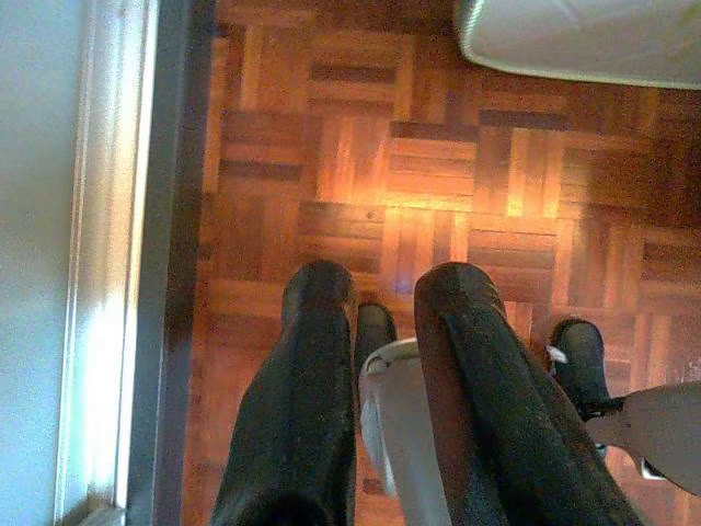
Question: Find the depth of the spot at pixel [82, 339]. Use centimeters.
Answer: Around 49.6 cm

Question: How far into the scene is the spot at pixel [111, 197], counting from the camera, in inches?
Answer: Around 20.2 in

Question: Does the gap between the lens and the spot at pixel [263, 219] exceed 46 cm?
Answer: Yes

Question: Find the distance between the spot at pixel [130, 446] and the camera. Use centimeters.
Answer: Around 52.9 cm

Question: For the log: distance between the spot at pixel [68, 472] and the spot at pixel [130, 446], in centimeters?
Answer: Around 6.4 cm

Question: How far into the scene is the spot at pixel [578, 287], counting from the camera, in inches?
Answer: Around 25.1 in

